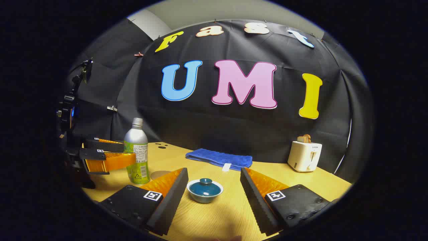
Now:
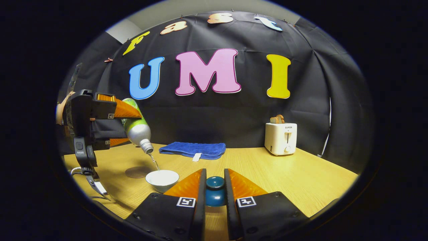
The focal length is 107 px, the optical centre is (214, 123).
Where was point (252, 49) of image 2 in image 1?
[289, 66]
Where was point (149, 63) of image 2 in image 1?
[185, 64]
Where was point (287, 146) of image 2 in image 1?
[310, 164]
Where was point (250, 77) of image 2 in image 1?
[286, 95]
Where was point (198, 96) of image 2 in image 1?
[234, 107]
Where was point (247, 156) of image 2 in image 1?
[272, 171]
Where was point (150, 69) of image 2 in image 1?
[186, 71]
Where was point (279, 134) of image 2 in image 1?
[306, 153]
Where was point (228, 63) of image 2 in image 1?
[267, 78]
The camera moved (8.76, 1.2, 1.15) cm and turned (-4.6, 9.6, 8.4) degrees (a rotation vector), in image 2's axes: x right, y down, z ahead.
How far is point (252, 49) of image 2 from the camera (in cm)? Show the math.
Match in image 1: (289, 66)
Lens distortion: too large to triangulate
Estimated depth ~ 46.0 cm
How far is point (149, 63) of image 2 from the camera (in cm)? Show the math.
Match in image 1: (185, 64)
Lens distortion: too large to triangulate
Estimated depth ~ 54.2 cm
